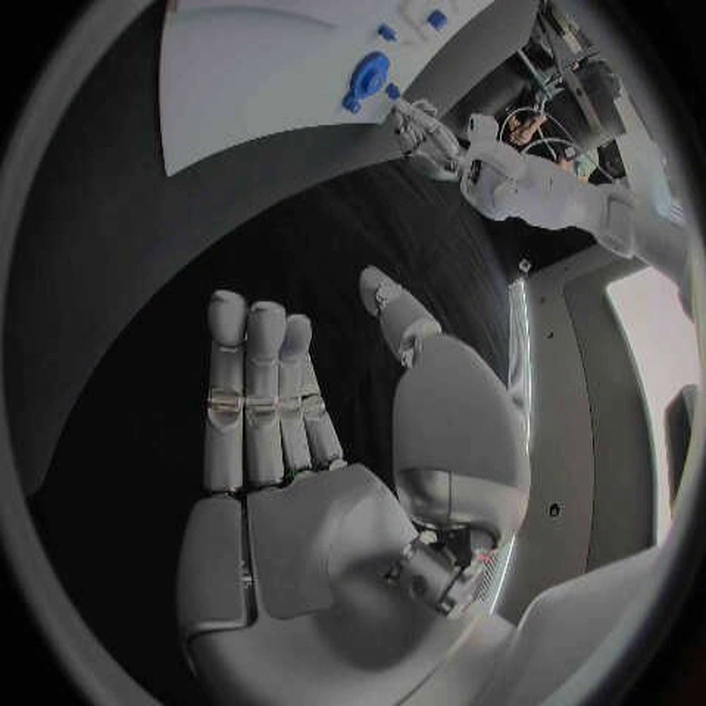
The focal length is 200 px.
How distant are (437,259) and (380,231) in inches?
22.37

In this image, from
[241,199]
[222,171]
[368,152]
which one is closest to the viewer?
[222,171]

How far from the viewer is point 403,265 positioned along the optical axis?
104.6cm

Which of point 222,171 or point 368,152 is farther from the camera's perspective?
point 368,152

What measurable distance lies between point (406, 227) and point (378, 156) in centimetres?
74.0

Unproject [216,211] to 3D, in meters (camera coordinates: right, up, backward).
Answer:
(-0.167, 0.146, -0.199)

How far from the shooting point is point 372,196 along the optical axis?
1.018m

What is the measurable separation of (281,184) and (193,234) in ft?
0.520

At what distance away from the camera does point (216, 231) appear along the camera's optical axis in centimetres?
23.0

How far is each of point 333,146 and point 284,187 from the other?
109 millimetres

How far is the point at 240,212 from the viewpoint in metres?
0.245

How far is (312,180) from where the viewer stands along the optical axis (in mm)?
344

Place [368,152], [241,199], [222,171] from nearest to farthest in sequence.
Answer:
[222,171]
[241,199]
[368,152]

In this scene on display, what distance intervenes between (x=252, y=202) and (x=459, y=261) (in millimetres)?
1794

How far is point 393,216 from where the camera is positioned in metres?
1.090

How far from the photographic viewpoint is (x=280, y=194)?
29.8 cm

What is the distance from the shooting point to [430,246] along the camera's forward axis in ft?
4.174

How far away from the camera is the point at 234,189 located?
0.641 ft

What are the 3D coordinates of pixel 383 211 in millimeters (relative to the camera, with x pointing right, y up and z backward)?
(211, 664, -1041)

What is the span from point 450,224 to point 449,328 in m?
1.015

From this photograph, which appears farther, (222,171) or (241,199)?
(241,199)

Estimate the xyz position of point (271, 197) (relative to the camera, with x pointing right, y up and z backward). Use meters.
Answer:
(-0.128, 0.211, -0.284)
